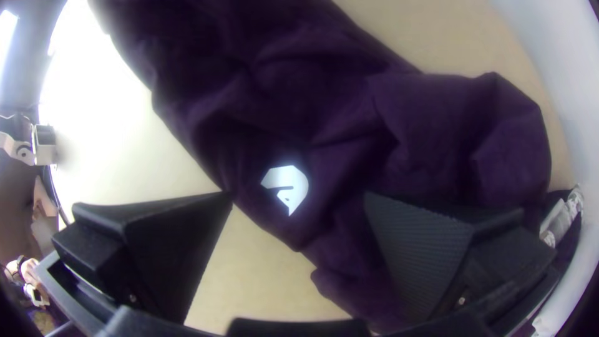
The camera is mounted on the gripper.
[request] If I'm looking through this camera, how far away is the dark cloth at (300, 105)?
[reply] Around 5.4 in.
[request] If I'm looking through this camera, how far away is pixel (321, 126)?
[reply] Around 5.3 in.
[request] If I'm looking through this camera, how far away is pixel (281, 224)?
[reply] Around 5.6 in.
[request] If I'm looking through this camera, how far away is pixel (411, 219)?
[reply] Around 2.5 in.
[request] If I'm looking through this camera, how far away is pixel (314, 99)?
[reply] Around 5.4 in.
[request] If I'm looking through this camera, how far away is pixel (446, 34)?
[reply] Around 6.2 in.
